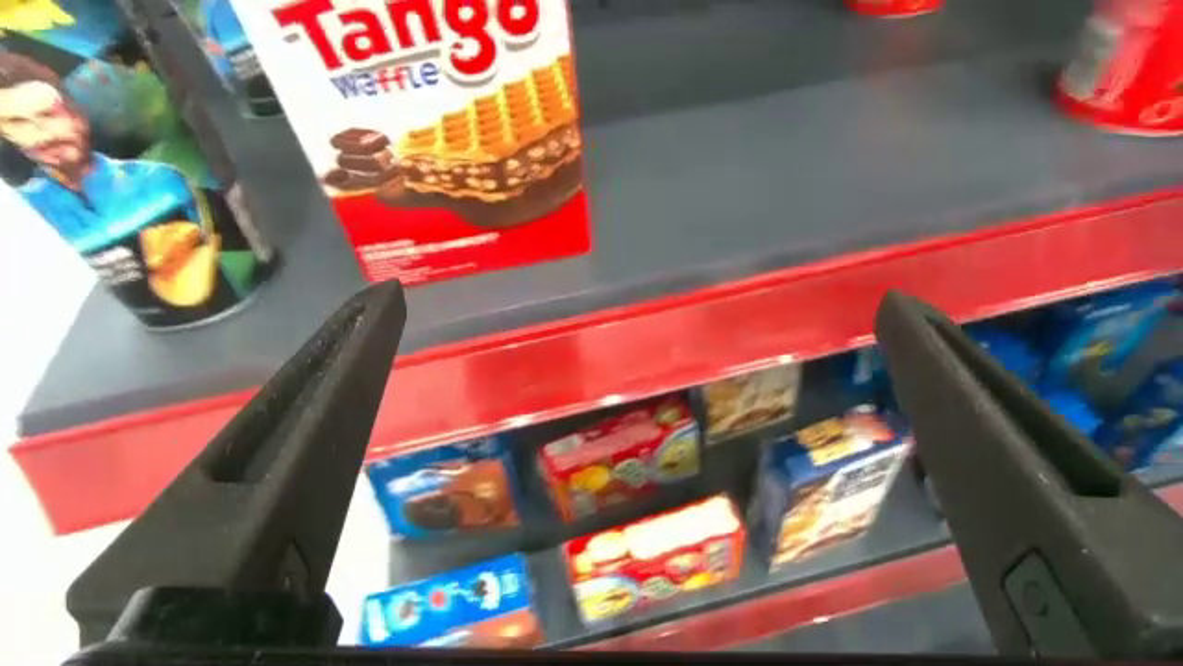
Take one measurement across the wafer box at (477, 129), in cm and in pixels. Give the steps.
Actual span ~ 9.3 cm
Endpoints: (302, 144), (576, 121)
Span in pixels = sqrt((576 - 302)**2 + (144 - 121)**2) = 275 px
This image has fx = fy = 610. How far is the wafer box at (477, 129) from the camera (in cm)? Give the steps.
Depth = focal length * actual span / span in pixels = 610 * 9.3 / 275 = 20.6 cm
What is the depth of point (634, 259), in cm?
25.5
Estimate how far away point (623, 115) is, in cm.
33.9
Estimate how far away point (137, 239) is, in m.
0.215
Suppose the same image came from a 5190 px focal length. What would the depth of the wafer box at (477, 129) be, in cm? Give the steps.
Depth = focal length * actual span / span in pixels = 5190 * 9.3 / 275 = 175.5 cm
